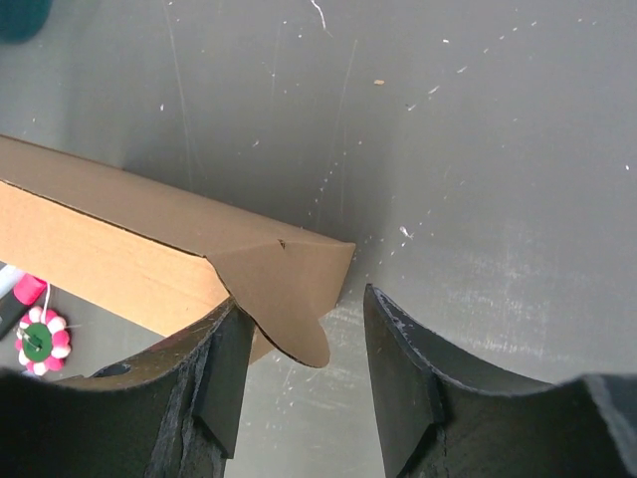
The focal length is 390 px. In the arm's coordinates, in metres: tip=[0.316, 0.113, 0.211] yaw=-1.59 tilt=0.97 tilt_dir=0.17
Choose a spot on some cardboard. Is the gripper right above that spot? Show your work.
Cardboard: pixel (151, 251)
Spot straight below the gripper: (370, 281)
Error right in the picture ≈ -0.069 m
Error up in the picture ≈ 0.017 m
Picture right, in the arm's axes = (cos(yaw), sin(yaw)) = (cos(-1.59), sin(-1.59)) = (-0.019, -1.000)
Picture up, in the arm's axes = (-sin(yaw), cos(yaw)) = (1.000, -0.019)
Move = error right × picture right + error up × picture up = -0.069 × (-0.019, -1.000) + 0.017 × (1.000, -0.019) = (0.018, 0.069) m
Target = tip + move = (0.316, 0.113) + (0.018, 0.069) = (0.334, 0.182) m
Length of the move = √(0.018² + 0.069²) = 0.071 m
Lined up (within 0.02 m)? 0.071 ≥ 0.02, so no
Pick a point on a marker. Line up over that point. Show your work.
Marker: pixel (16, 303)
Spot straight below the gripper: (370, 281)
Error right in the picture ≈ -0.387 m
Error up in the picture ≈ -0.029 m
Picture right, in the arm's axes = (cos(yaw), sin(yaw)) = (cos(-1.59), sin(-1.59)) = (-0.019, -1.000)
Picture up, in the arm's axes = (-sin(yaw), cos(yaw)) = (1.000, -0.019)
Move = error right × picture right + error up × picture up = -0.387 × (-0.019, -1.000) + (-0.029) × (1.000, -0.019) = (-0.022, 0.388) m
Target = tip + move = (0.316, 0.113) + (-0.022, 0.388) = (0.294, 0.501) m
Length of the move = √((-0.022)² + 0.388²) = 0.389 m
Lined up before moving (within 0.02 m)? 0.389 ≥ 0.02, so no
